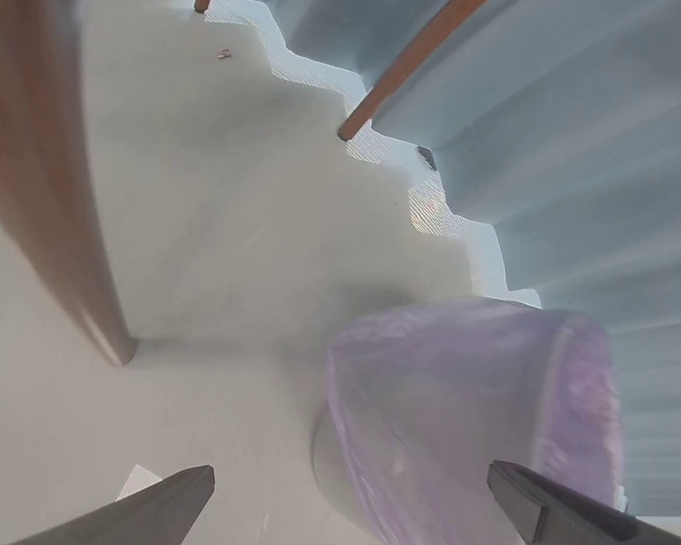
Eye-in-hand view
**Question:** Between the spot at pixel x=257, y=365 and the spot at pixel x=542, y=114, which is further from where the shot was taken?
**Answer:** the spot at pixel x=542, y=114

**Question:** Along the viewing direction, how far away is the spot at pixel x=161, y=411, in cm? Round it.
**Answer:** 22 cm

**Question:** Of the spot at pixel x=135, y=411 and the spot at pixel x=518, y=111, which has the smaller depth?
**Answer:** the spot at pixel x=135, y=411

